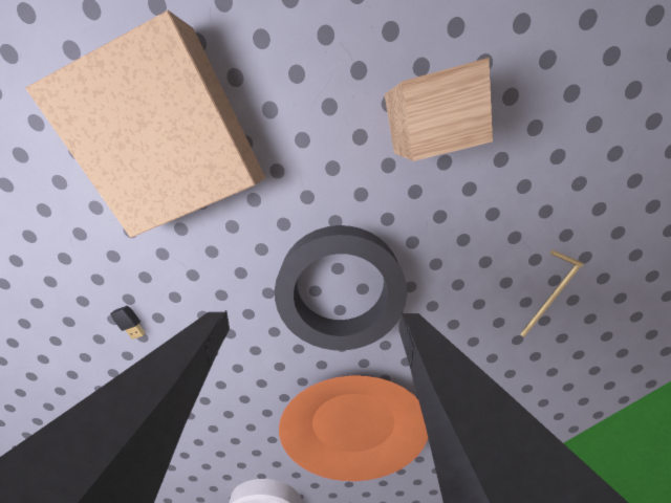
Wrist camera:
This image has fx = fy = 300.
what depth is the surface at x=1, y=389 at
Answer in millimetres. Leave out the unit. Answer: 309
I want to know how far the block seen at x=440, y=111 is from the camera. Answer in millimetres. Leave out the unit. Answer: 157
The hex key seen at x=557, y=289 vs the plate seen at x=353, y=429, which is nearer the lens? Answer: hex key
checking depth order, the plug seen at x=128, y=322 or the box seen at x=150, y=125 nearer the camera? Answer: box
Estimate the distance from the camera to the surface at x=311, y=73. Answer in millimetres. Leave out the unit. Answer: 203
